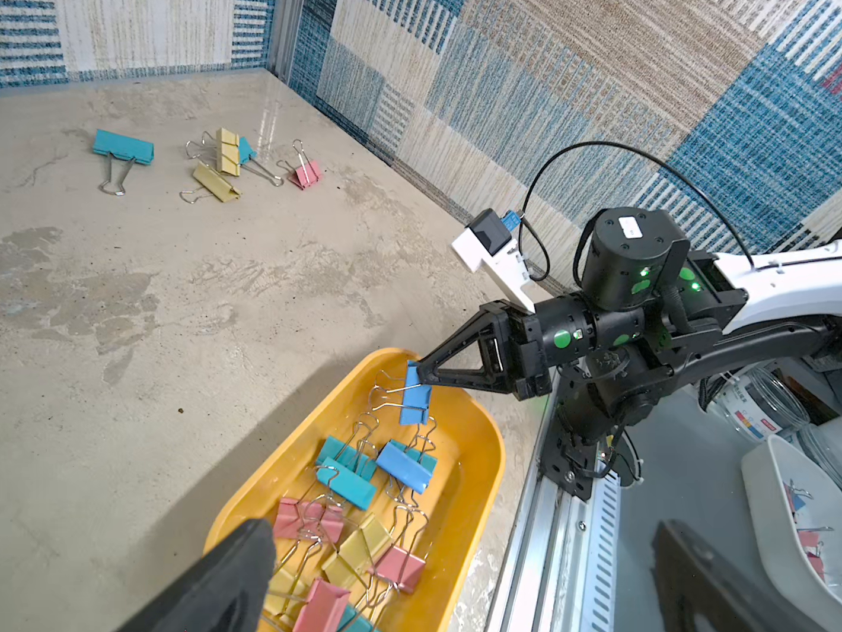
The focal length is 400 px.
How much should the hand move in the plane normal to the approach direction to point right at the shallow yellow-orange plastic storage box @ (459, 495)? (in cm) left: 0.7 cm and down: 23.7 cm
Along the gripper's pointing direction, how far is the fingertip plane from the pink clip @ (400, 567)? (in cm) 13.7 cm
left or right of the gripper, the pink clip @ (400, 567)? left
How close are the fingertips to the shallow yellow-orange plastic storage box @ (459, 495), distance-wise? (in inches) 12.5 in
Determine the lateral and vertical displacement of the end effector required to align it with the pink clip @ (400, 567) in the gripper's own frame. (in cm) left: 5.4 cm and down: 22.8 cm
